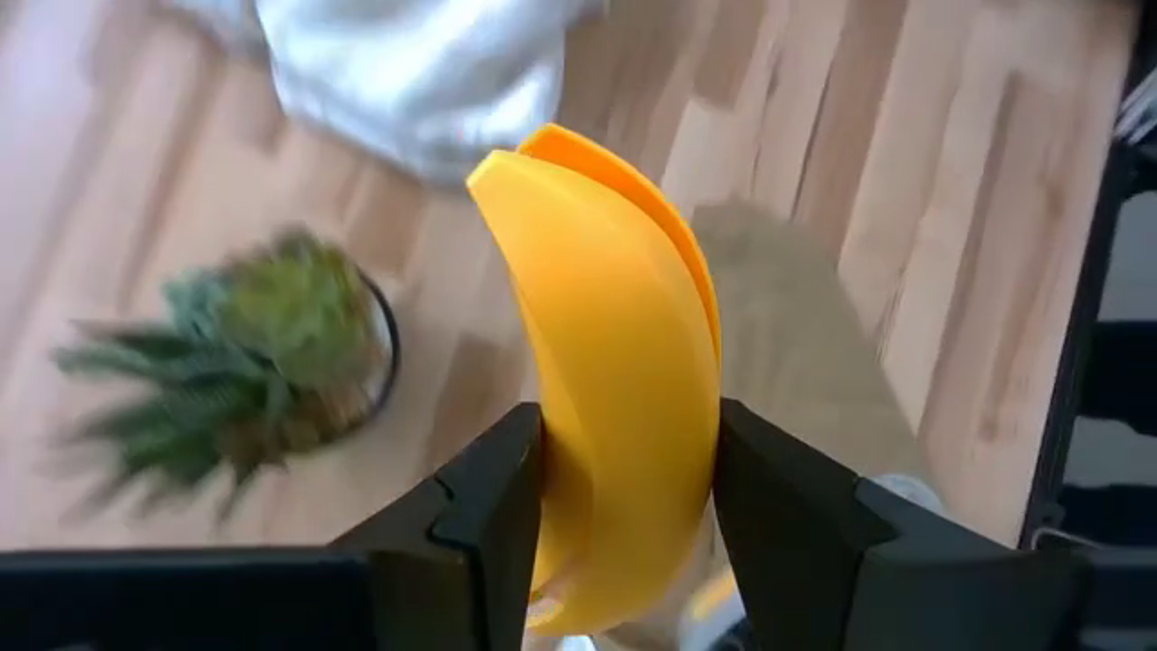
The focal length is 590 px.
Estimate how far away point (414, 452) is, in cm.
34.3
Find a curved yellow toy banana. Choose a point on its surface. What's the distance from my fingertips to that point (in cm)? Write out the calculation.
Where the fingertips would meet: at (636, 433), depth ~ 11.0 cm
Curved yellow toy banana: at (597, 243), depth ~ 8.6 cm
Forward = object depth - fingertip depth = 8.6 - 11.0 = -2.4 cm
Right of the fingertips ~ -0.8 cm
Down from the fingertips ~ -3.2 cm
Straight-line distance = sqrt(forward**2 + right**2 + down**2) = sqrt((-2.4)**2 + (-0.8)**2 + (-3.2)**2) = 4.1 cm
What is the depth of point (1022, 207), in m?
0.421
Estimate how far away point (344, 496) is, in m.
0.335
